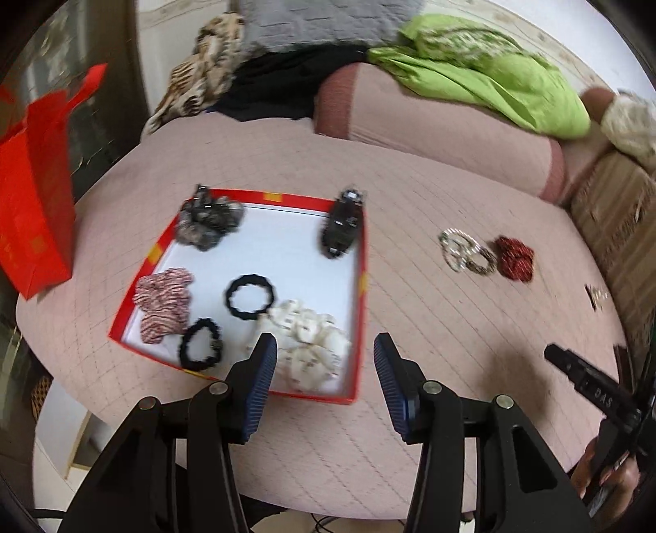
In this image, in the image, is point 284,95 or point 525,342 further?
point 284,95

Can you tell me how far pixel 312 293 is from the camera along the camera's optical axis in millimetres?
276

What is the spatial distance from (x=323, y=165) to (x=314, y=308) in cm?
32.3

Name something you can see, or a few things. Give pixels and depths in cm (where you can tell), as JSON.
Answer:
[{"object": "white dotted scrunchie", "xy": [308, 345], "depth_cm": 20.9}, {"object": "red-rimmed tray", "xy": [360, 286], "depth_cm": 27.2}, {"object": "red bag", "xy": [33, 196]}, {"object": "pink bolster", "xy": [431, 123], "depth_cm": 51.6}, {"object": "plaid scrunchie", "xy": [164, 304], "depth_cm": 21.4}, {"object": "grey scrunchie", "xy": [209, 224], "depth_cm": 28.4}]

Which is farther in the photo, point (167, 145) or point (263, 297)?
point (167, 145)

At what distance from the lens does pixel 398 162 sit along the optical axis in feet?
1.67

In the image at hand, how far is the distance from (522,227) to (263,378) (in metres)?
0.57

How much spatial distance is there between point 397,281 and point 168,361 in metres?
0.28

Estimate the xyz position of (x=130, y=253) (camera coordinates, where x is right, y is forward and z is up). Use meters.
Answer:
(-0.294, 0.294, 0.032)

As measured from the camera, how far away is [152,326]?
0.645ft

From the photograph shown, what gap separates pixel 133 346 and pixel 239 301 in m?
0.14

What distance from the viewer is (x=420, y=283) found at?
1.010 ft

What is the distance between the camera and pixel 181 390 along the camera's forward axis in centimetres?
19.8

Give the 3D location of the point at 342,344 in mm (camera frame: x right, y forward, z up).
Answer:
(13, 202, -57)

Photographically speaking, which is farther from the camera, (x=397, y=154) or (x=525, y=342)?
(x=397, y=154)

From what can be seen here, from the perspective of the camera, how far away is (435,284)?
1.018 feet

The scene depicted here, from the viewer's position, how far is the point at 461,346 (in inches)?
10.06

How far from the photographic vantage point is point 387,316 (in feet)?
0.90
